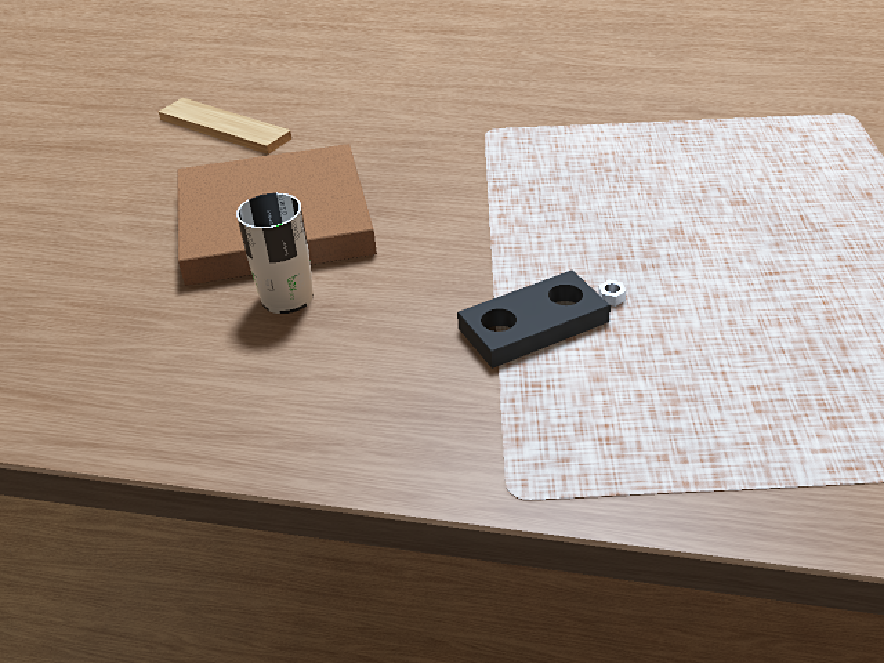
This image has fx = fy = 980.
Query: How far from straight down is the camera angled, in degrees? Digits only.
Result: 50
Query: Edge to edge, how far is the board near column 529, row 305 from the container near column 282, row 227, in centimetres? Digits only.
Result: 10
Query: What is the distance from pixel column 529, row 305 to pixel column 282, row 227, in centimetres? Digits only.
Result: 16
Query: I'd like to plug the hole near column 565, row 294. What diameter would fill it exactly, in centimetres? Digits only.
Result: 2
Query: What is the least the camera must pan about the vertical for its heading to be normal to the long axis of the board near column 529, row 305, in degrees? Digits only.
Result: 27
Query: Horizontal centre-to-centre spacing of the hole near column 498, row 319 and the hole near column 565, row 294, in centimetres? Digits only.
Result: 5
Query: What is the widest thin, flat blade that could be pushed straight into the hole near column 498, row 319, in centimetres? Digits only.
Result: 2
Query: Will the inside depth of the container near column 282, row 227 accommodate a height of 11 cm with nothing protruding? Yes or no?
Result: no
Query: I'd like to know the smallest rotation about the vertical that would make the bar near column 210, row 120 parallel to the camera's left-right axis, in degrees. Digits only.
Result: 34
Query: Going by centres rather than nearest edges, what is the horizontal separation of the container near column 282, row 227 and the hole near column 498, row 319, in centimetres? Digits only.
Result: 15
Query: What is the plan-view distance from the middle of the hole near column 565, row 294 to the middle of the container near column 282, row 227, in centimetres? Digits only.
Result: 19
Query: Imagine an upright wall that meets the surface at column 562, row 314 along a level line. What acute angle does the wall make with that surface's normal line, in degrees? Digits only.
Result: 1
